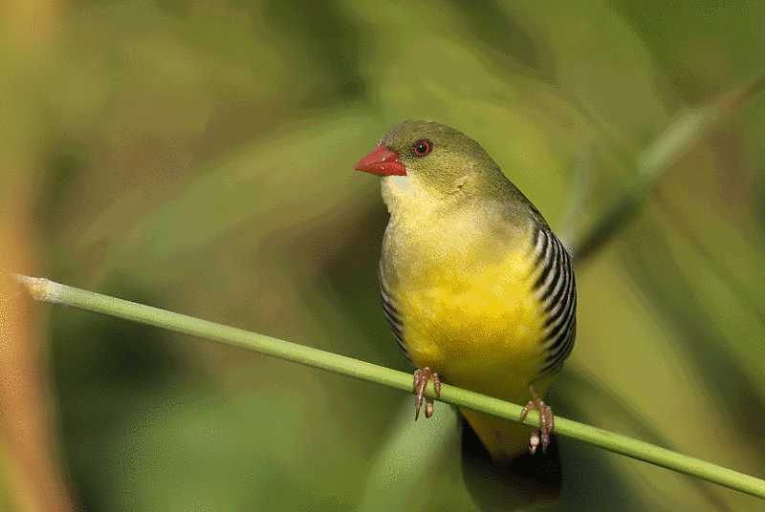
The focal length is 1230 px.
If you measured straight from the bird at (x=471, y=281) to the point at (x=737, y=38) with a ruler, what would you get?
Answer:
10.4 cm
Tell me which of the point at (x=737, y=38) and the bird at (x=471, y=281) sits nearer to the lens.
Answer:
The bird at (x=471, y=281)
Could you estimate how far the point at (x=60, y=346) is from the camera?
Answer:
27.0 cm
Range to the point at (x=201, y=158)?
Answer:
28.8 cm
Find the distance between the point at (x=249, y=168) and the camera.
Answer:
28.7 cm
What is the true 3D distance from the point at (x=60, y=346) to the point at (x=249, y=168)?
Answer:
5.9 cm
